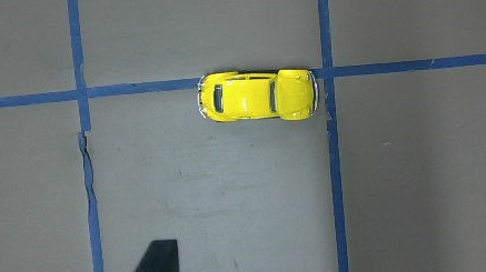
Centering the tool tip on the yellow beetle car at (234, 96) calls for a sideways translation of 6.5 centimetres left.
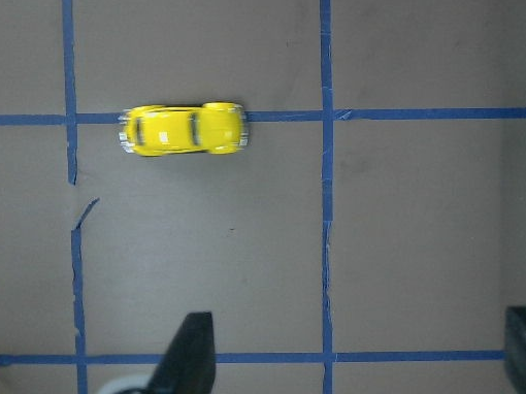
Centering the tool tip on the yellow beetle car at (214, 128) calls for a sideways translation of 11.0 centimetres left.
